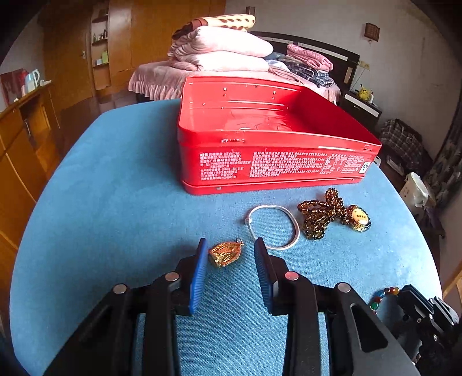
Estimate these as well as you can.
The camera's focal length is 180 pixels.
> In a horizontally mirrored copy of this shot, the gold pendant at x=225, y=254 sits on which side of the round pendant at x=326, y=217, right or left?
Right
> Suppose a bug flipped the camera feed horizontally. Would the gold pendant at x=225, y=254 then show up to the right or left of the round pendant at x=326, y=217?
Right
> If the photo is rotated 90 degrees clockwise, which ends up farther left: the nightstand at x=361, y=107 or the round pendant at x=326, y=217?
The round pendant
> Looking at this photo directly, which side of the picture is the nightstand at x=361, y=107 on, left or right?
Right
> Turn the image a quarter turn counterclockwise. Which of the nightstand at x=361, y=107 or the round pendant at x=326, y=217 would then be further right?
The round pendant
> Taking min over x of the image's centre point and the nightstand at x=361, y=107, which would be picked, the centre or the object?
The centre
